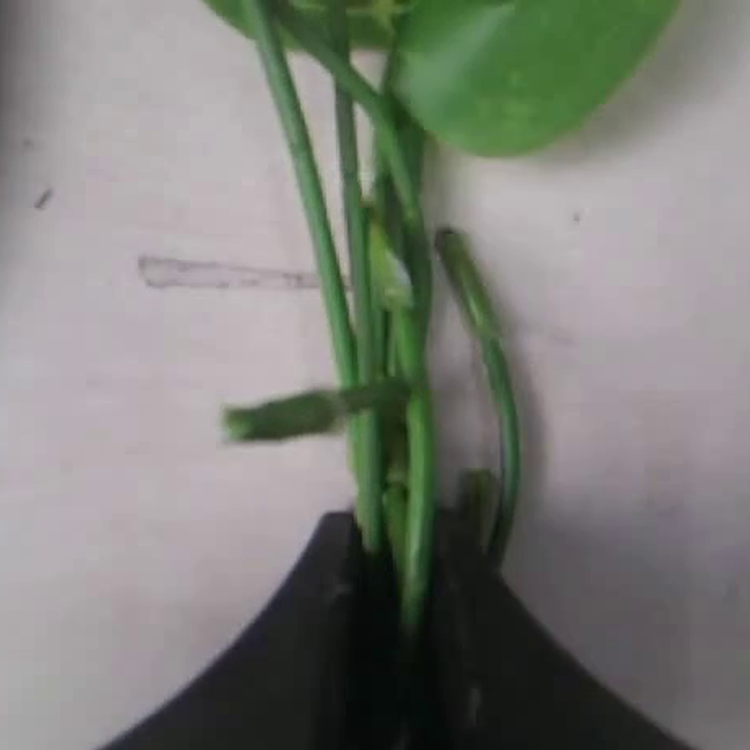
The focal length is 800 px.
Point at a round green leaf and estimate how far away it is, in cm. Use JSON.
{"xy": [500, 77], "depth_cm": 9.7}
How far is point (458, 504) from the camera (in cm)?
11.4
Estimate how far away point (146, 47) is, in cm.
10.3
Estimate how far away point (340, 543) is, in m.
0.102
